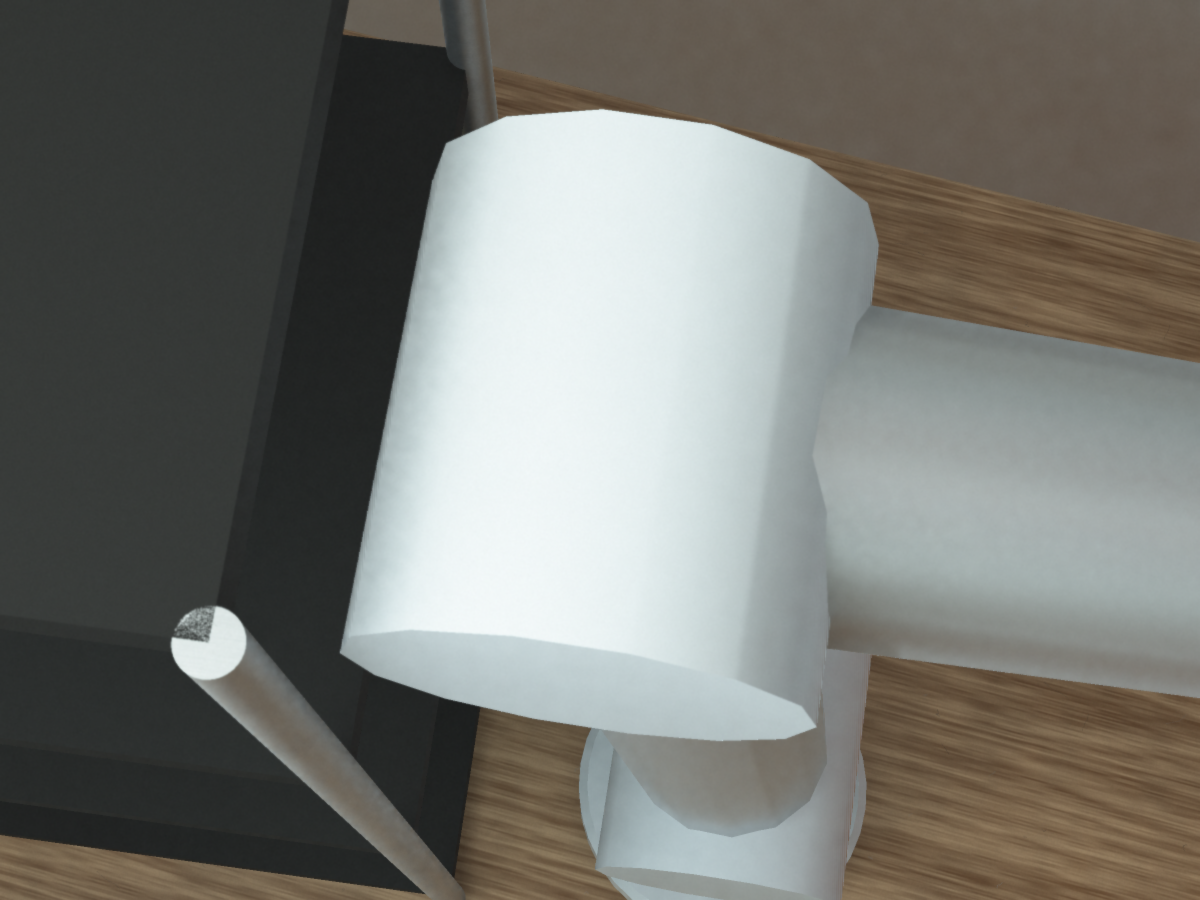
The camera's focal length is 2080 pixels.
is the camera less than 100 centimetres away from pixel (842, 860)
(Y/N) Y
Relative to the camera, is pixel (1041, 836) farther off than pixel (436, 130)? (Y/N) Y
From this vantage point, how far off is pixel (280, 266)? about 39.5 centimetres
Depth to pixel (37, 499), please. about 38.2 centimetres
Camera distance of pixel (154, 446)? about 38.5 centimetres
From the camera, how far is pixel (124, 350)? about 39.1 centimetres
how far apart pixel (842, 860) and pixel (436, 130) about 37.6 centimetres
What's the 3D distance pixel (37, 499) to pixel (1041, 836)? about 70.6 centimetres
